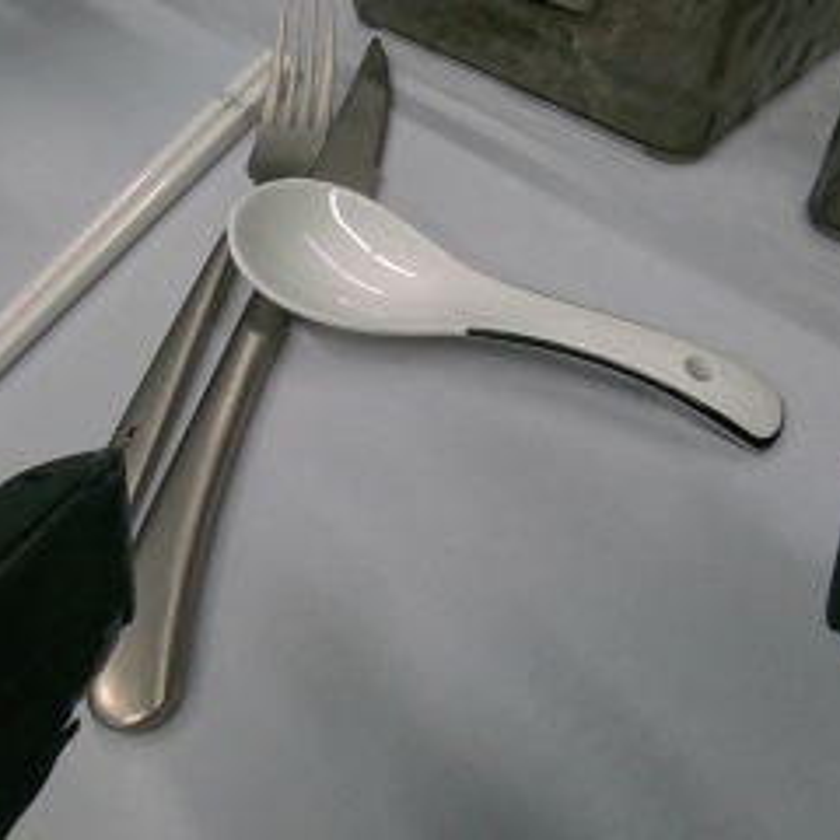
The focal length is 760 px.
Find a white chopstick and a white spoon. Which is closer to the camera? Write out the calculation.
White chopstick: pixel (225, 120), depth ≈ 25.6 cm
White spoon: pixel (337, 260), depth ≈ 19.5 cm
Compare the depths: 19.5 < 25.6
Answer: white spoon
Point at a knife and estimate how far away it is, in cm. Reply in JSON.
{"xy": [138, 687], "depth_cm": 14.1}
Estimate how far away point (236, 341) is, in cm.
18.8
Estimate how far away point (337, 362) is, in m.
0.187
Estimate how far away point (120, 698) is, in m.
0.140
